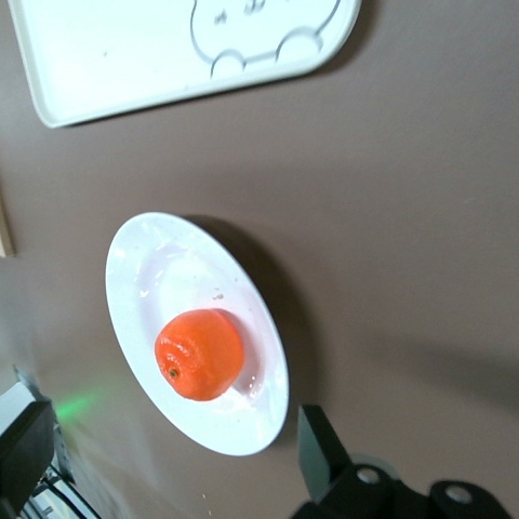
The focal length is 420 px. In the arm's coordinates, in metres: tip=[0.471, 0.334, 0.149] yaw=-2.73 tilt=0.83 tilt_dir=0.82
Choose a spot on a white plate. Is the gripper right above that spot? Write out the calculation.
White plate: pixel (167, 269)
Going straight down, the gripper lands at: (357, 284)
Error right in the image: about -0.173 m
Error up in the image: about -0.040 m (measured parallel to the ground, though from here the point appears above the landing spot)
Image right, in the arm's axes = (cos(yaw), sin(yaw)) = (cos(-2.73), sin(-2.73)) = (-0.916, -0.400)
Image up, in the arm's axes = (-sin(yaw), cos(yaw)) = (0.400, -0.916)
Move = error right * image right + error up * image up = -0.173 * (-0.916, -0.400) + (-0.040) * (0.400, -0.916) = (0.142, 0.106) m
New position = tip + move = (0.471, 0.334) + (0.142, 0.106) = (0.613, 0.440) m
Distance to move = sqrt(0.142^2 + 0.106^2) = 0.177 m
Lined up (within 0.02 m)? 0.177 >= 0.02, so no
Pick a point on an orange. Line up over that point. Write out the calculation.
Orange: pixel (198, 348)
Going straight down, the gripper lands at: (357, 284)
Error right in the image: about -0.091 m
Error up in the image: about -0.065 m
Image right, in the arm's axes = (cos(yaw), sin(yaw)) = (cos(-2.73), sin(-2.73)) = (-0.916, -0.400)
Image up, in the arm's axes = (-sin(yaw), cos(yaw)) = (0.400, -0.916)
Move = error right * image right + error up * image up = -0.091 * (-0.916, -0.400) + (-0.065) * (0.400, -0.916) = (0.057, 0.096) m
New position = tip + move = (0.471, 0.334) + (0.057, 0.096) = (0.528, 0.430) m
Distance to move = sqrt(0.057^2 + 0.096^2) = 0.112 m
Lined up before the move (within 0.02 m)? 0.112 >= 0.02, so no
